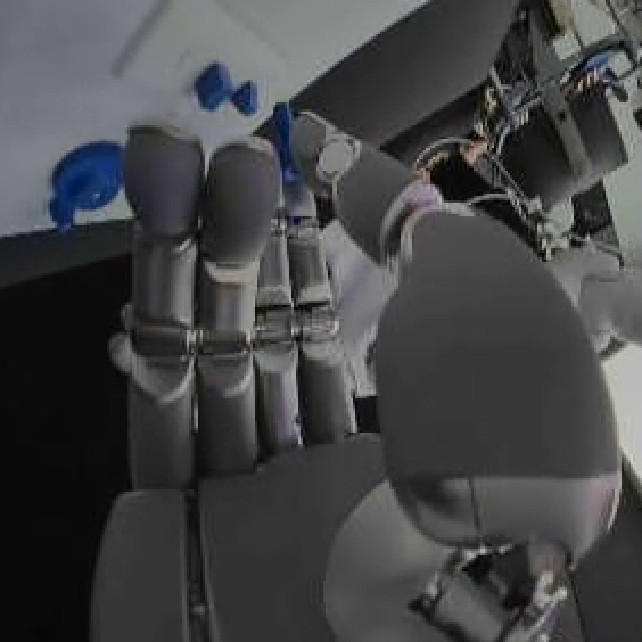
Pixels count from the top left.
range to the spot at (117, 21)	4 inches.
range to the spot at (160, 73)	6 inches.
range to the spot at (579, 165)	34 inches.
